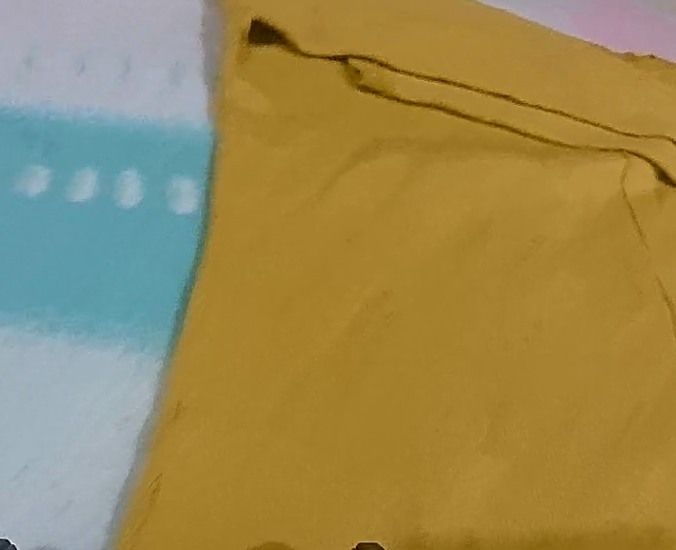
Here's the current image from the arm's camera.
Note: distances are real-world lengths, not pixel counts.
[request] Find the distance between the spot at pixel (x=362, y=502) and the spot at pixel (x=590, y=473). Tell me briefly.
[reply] About 8.3 centimetres apart.
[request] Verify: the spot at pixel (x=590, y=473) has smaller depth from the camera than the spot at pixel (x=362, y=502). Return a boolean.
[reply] false
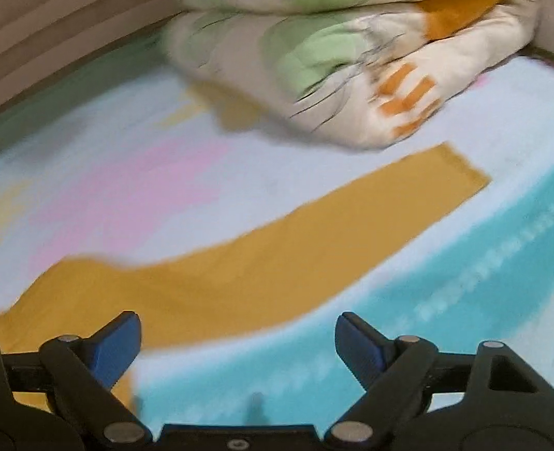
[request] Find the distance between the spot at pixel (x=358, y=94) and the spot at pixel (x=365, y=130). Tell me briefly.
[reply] About 4.5 centimetres apart.
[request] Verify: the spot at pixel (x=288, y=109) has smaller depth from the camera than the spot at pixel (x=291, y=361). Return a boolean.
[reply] false
